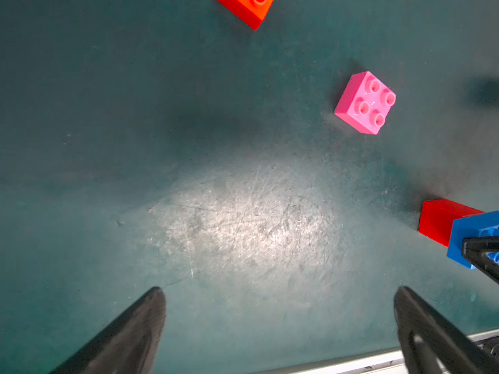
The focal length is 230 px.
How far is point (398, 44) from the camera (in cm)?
18.4
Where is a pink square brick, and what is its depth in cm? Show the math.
Location: (368, 99)
Edges: (344, 91), (387, 113)
Size in the image = √((387 − 344)² + (113 − 91)²) = 48 px
True size ≈ 3.6 cm
Distance from the camera = focal length × true size ÷ size in the image = 230 × 3.6 ÷ 48 = 17.2 cm
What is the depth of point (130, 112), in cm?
13.7
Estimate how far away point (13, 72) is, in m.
0.12
